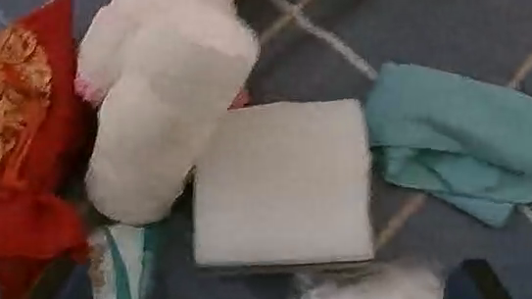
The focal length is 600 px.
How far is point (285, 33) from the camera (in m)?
0.243
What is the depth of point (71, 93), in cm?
20.4
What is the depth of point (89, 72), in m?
0.201
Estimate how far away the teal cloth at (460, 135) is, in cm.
21.8
